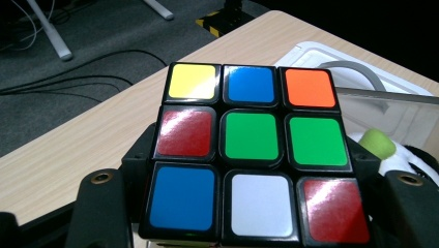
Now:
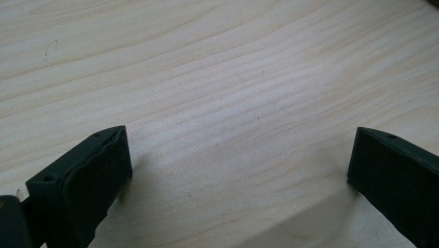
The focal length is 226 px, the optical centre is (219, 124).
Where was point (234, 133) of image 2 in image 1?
out of view
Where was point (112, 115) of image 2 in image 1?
out of view
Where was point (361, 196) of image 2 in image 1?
out of view
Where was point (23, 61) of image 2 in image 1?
out of view
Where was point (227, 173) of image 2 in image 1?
out of view
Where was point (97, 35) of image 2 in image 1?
out of view
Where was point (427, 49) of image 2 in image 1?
out of view
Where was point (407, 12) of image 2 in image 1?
out of view
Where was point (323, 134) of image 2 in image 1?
out of view
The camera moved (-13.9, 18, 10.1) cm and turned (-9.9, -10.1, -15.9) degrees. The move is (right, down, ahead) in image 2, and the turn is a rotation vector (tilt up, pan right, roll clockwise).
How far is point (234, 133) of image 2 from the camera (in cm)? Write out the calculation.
Match in image 1: out of view, so can't triangulate
Depth by eye ≈ 10.5 cm
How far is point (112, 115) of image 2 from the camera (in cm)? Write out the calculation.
Match in image 1: out of view, so can't triangulate
Depth by eye ≈ 11.0 cm
